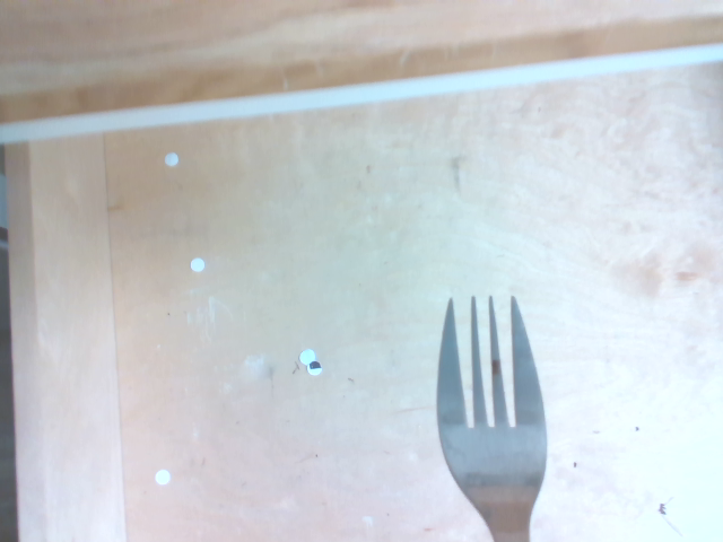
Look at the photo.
the slim silver-grey metal fork at (494, 440) camera depth	380 mm
the spot at pixel (332, 472) depth estimate	381 mm
the spot at pixel (546, 490) depth value	376 mm
line length the spot at pixel (332, 472) to the slim silver-grey metal fork at (494, 440)	91 mm
measured depth of the spot at pixel (319, 201)	398 mm
distance camera to the spot at pixel (552, 122)	397 mm
camera-to-spot at pixel (346, 55) distance	210 mm
